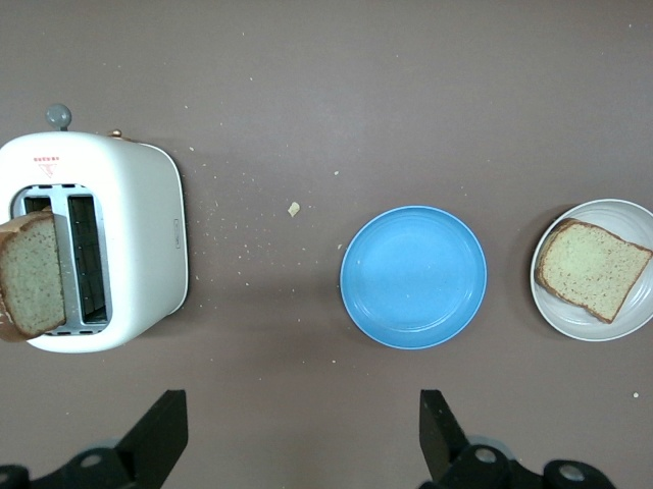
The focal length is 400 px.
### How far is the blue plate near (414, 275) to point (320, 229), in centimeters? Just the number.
14.5

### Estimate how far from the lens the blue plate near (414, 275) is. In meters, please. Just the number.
0.550

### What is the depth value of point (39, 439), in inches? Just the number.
22.9

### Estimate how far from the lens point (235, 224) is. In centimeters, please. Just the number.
54.2

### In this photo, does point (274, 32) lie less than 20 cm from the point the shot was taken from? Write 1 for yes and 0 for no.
0

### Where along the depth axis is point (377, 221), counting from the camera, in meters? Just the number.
0.524

